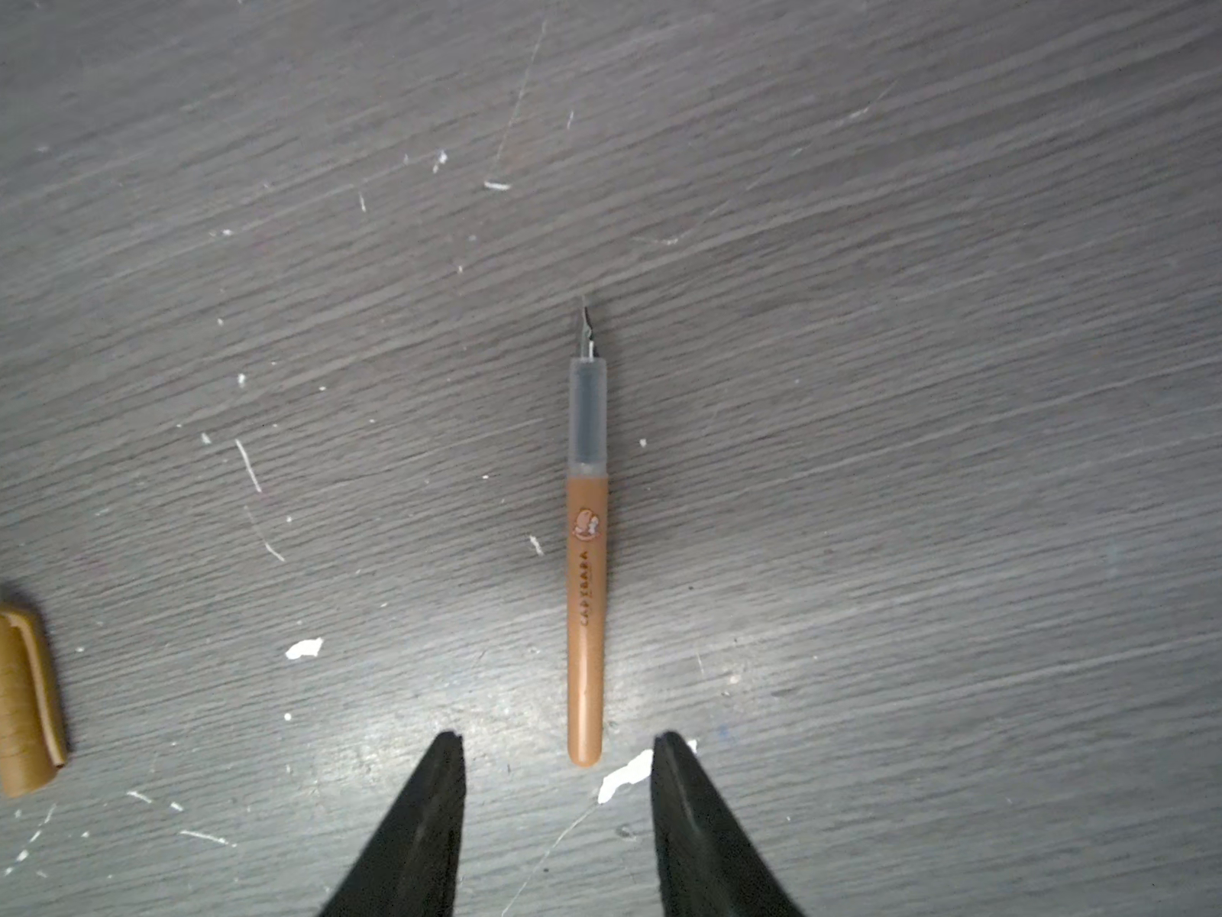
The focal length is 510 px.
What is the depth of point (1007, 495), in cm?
14.0
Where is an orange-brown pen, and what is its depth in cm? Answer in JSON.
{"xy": [586, 620], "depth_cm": 14.4}
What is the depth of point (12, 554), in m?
0.172
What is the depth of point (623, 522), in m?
0.151
